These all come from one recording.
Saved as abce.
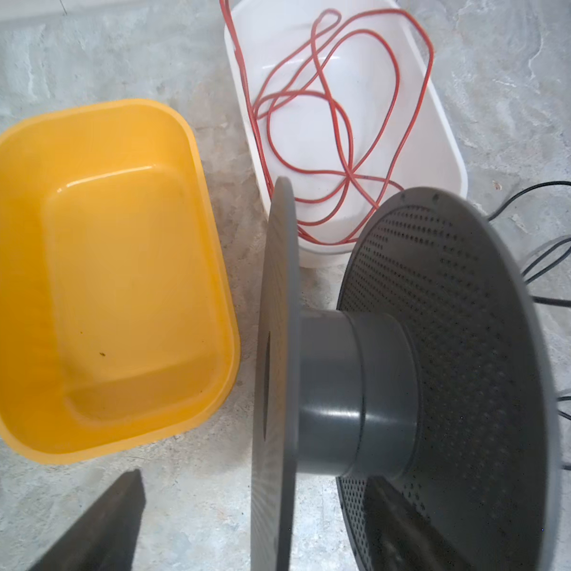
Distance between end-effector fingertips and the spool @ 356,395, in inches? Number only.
2.4
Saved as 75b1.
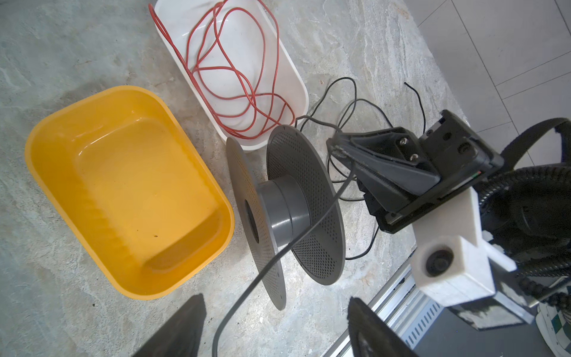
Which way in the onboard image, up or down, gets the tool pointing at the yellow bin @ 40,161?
up
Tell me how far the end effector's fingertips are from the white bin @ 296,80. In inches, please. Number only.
12.9
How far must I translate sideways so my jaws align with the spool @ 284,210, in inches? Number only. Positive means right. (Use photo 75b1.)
+0.5
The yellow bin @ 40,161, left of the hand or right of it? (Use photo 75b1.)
left
